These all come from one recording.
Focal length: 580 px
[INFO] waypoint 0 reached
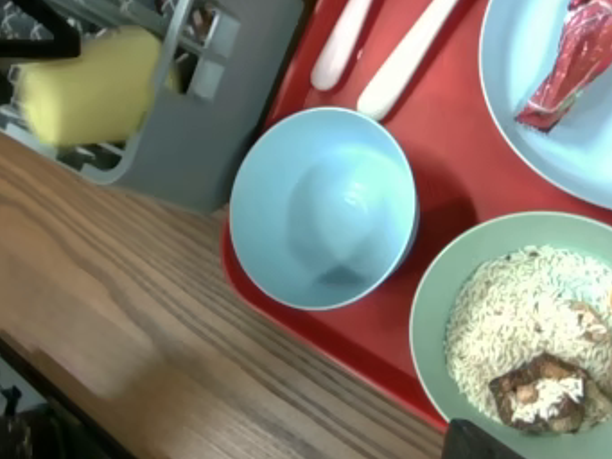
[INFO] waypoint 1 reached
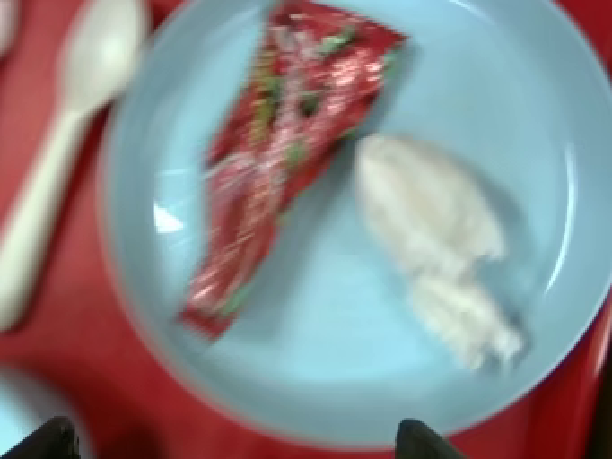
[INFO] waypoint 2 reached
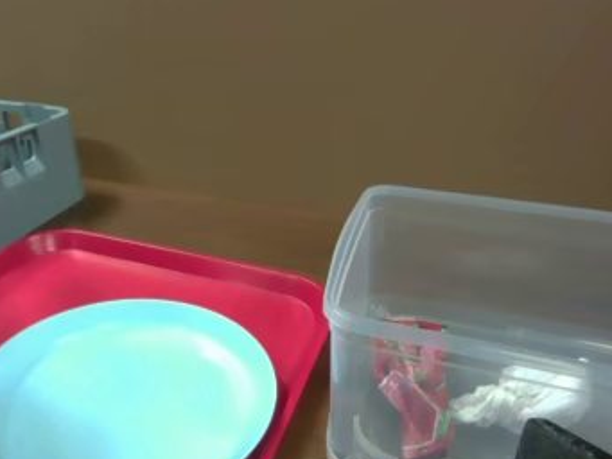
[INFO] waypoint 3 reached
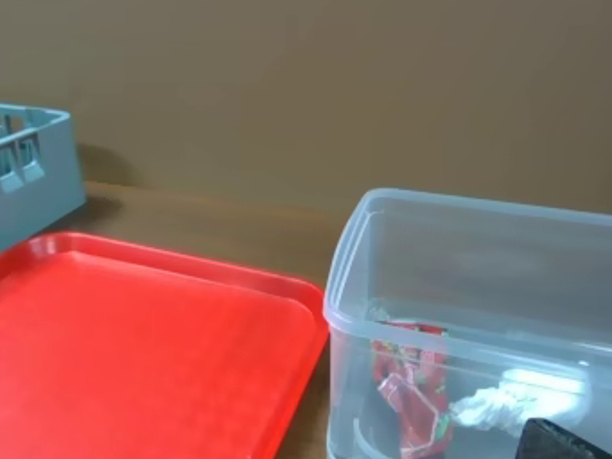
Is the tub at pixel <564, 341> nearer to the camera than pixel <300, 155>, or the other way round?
Of the two, pixel <300, 155> and the tub at pixel <564, 341>, the one nearest the camera is the tub at pixel <564, 341>.
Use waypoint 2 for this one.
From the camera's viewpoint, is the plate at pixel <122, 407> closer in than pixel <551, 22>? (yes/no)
yes
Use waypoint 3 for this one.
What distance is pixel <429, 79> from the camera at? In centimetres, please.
Pixel <429, 79> appears at a camera distance of 56.3 cm.
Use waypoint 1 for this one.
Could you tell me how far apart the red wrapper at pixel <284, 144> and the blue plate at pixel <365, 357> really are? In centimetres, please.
A straight line from the red wrapper at pixel <284, 144> to the blue plate at pixel <365, 357> would be 8.7 cm long.
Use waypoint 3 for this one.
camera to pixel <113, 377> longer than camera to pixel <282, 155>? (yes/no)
no
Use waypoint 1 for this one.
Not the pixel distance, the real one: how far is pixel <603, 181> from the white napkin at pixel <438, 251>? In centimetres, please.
In the real scene, pixel <603, 181> and the white napkin at pixel <438, 251> are separated by 6.1 cm, point to point.
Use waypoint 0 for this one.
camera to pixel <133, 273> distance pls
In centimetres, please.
Relative to the camera, pixel <133, 273> sits at a depth of 46.6 cm.
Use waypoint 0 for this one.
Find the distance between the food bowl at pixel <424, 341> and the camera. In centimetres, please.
In camera coordinates, the food bowl at pixel <424, 341> has a depth of 31.6 cm.
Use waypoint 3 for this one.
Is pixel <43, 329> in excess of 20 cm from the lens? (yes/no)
yes
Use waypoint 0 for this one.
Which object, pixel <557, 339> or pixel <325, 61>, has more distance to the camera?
Looking at pixel <557, 339> and pixel <325, 61>, the one further back is pixel <325, 61>.
